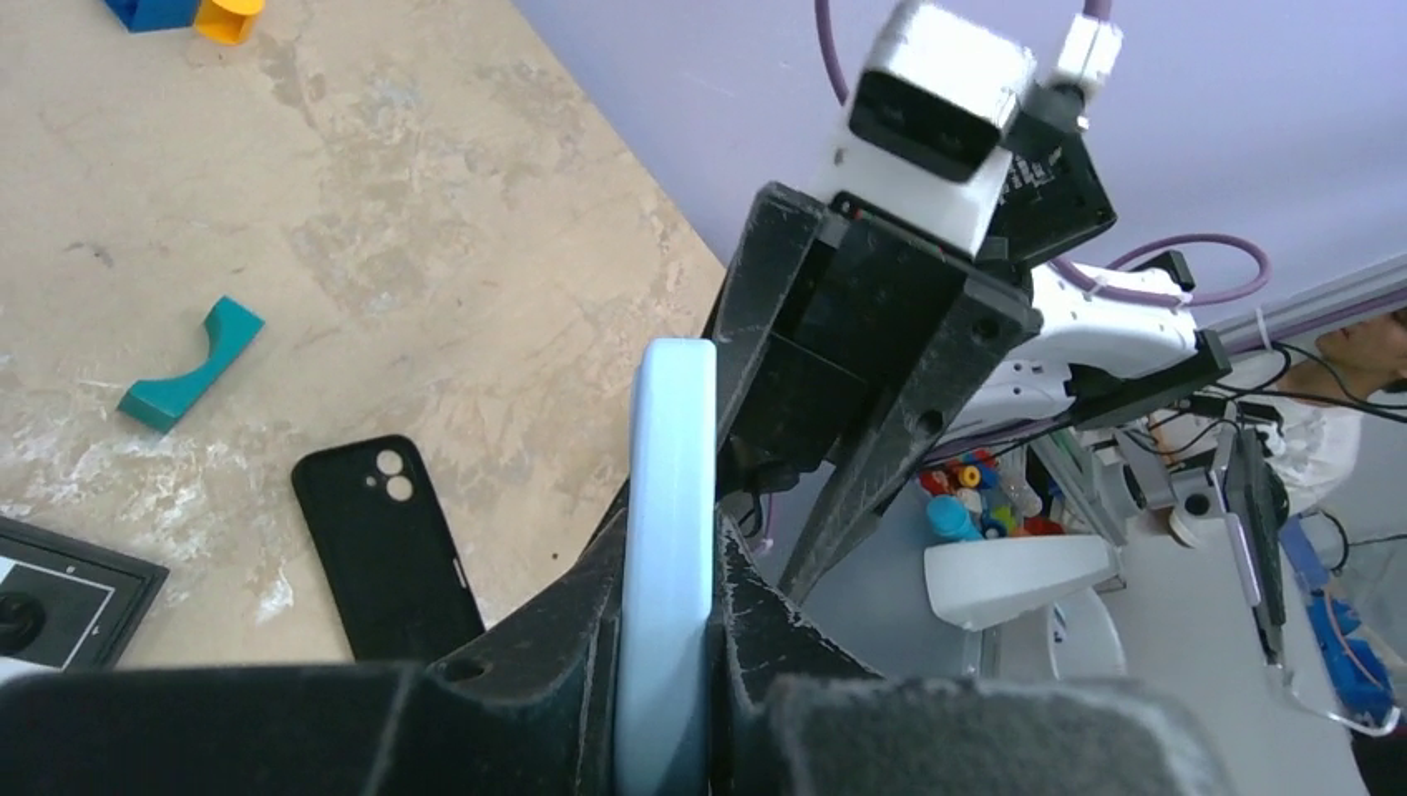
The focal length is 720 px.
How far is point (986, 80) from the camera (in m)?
0.18
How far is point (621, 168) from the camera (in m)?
0.74
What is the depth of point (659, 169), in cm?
79.3
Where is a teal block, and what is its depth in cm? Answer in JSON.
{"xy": [158, 398], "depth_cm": 35.4}
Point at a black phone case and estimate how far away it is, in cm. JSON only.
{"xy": [384, 539], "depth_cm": 43.0}
